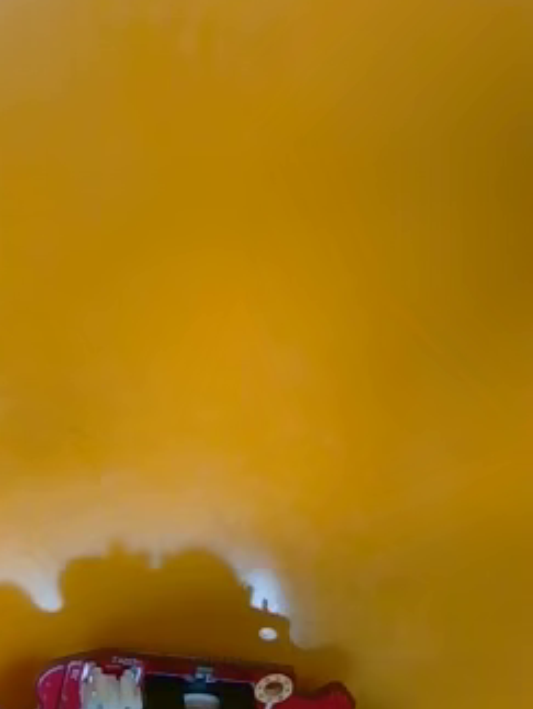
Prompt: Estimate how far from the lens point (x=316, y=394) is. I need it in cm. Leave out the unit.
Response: 12.3

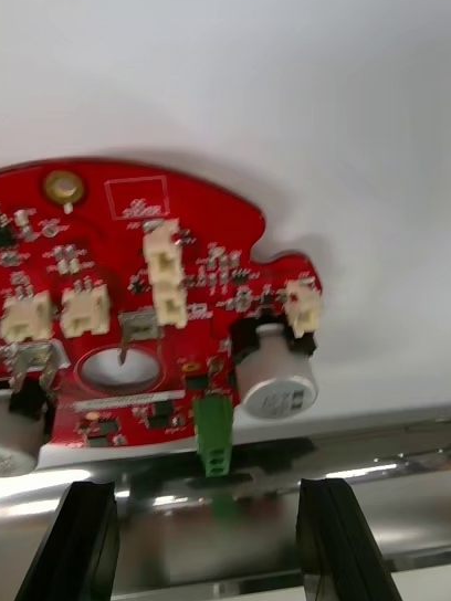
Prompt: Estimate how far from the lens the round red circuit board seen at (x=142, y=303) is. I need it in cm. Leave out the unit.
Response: 8.8

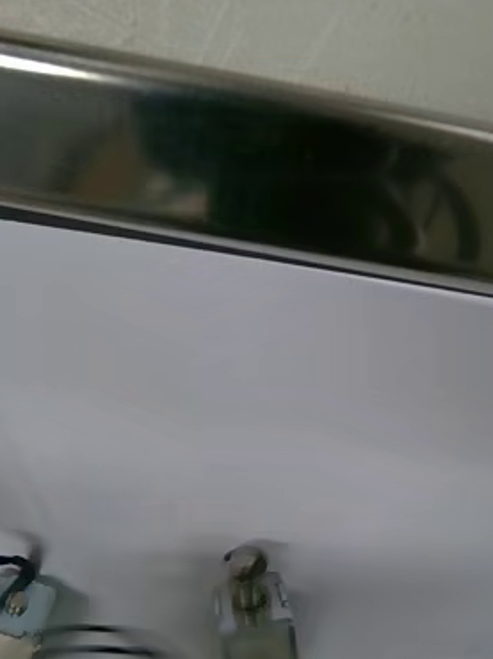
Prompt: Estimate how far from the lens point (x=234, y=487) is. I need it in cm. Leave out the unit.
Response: 10.1

